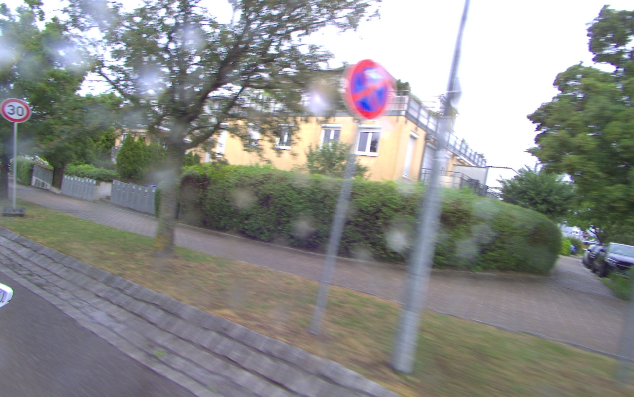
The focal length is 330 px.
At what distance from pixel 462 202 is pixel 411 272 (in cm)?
226

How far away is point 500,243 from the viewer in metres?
8.79

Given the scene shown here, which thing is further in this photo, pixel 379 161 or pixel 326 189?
pixel 379 161

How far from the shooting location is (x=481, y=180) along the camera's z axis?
1992 centimetres

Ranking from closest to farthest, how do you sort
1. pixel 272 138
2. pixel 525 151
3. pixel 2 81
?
pixel 272 138, pixel 2 81, pixel 525 151

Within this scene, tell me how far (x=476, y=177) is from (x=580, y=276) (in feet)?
29.3

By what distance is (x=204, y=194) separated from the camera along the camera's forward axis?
11.9 meters

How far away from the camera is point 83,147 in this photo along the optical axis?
38.7ft

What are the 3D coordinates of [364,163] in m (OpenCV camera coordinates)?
(2.24, -2.06, 15.77)

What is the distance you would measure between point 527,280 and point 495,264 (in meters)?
0.84

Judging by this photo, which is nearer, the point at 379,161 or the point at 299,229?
the point at 299,229

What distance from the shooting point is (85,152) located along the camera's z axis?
462 inches

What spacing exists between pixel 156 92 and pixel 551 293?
9.03 m

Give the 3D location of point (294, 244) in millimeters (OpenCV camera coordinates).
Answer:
(-757, 1110, 10158)

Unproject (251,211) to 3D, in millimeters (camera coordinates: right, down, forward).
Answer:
(-2191, 145, 10603)

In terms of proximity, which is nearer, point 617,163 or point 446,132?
point 446,132

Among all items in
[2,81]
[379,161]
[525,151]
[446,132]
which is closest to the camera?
[446,132]

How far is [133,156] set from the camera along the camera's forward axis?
19.5m

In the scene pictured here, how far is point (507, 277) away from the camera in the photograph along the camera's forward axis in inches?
344

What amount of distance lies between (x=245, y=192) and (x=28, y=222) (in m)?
5.49

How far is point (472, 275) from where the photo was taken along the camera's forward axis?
8528mm

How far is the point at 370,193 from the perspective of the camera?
8.96 m

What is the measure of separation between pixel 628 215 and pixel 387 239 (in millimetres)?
5280
